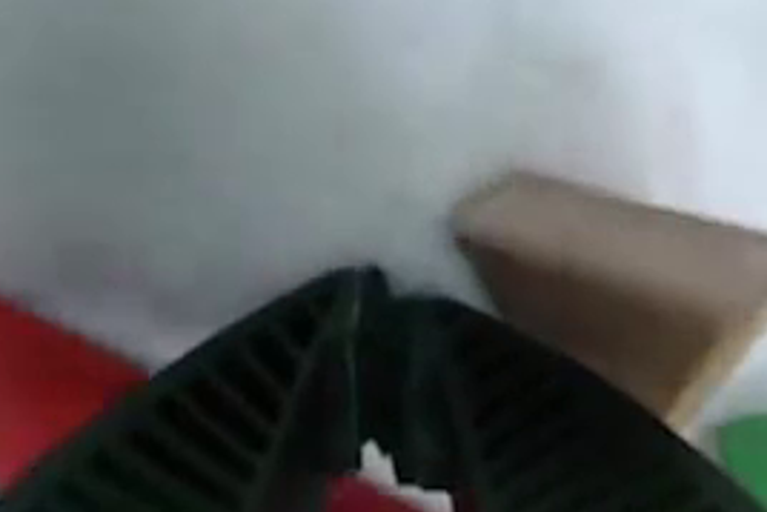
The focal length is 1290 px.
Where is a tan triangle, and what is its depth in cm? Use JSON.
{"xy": [648, 293], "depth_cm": 11.5}
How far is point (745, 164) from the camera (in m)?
0.125
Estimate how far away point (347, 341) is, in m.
0.117
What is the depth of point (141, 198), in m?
0.133
